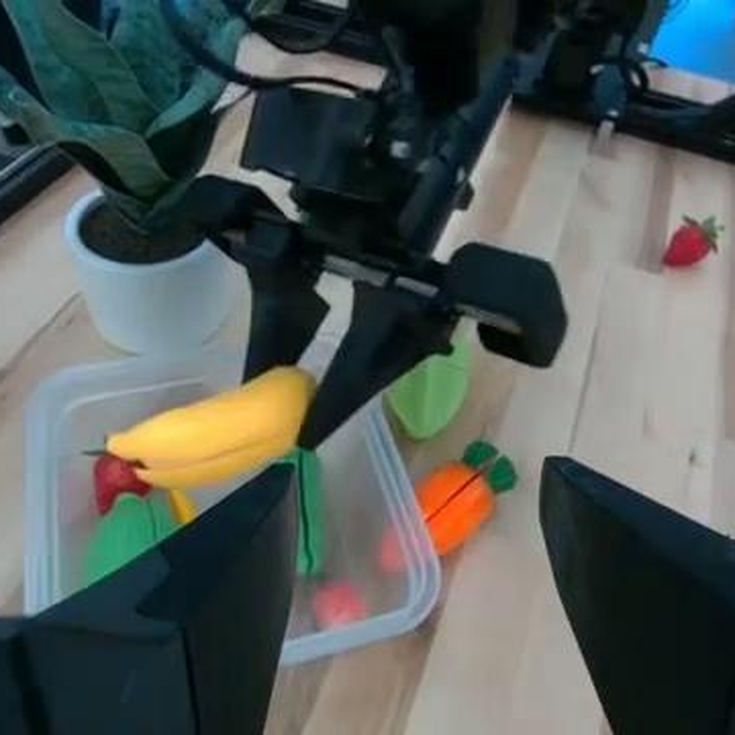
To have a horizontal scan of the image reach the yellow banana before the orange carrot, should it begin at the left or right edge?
left

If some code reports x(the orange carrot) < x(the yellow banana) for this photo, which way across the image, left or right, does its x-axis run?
left

